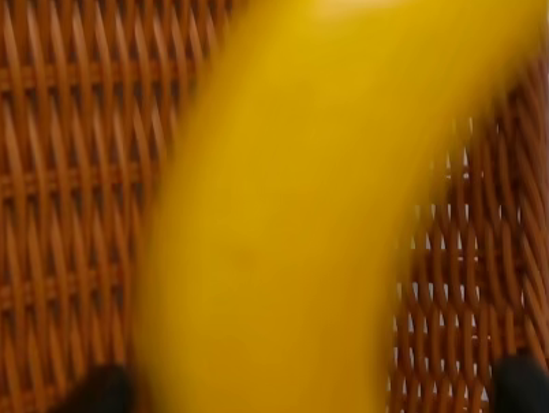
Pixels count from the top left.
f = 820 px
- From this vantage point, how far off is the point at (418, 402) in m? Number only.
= 0.27
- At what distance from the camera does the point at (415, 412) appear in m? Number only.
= 0.27
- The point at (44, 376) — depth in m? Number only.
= 0.21
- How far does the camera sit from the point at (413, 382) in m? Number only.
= 0.27
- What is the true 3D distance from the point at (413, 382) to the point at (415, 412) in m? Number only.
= 0.01
